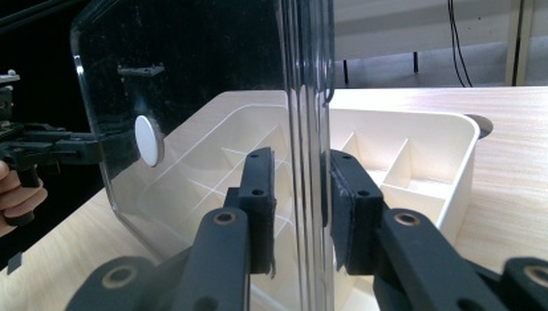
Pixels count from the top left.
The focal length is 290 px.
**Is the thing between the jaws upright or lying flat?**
It is being held upright.

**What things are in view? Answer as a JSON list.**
["clear plastic piece", "white divided tray", "black gripper fingers", "hand", "wooden table", "dark cables"]

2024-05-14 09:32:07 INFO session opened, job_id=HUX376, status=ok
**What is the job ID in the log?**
HUX376

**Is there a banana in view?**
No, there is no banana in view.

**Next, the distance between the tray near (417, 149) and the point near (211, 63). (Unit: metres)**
About 0.21 m.

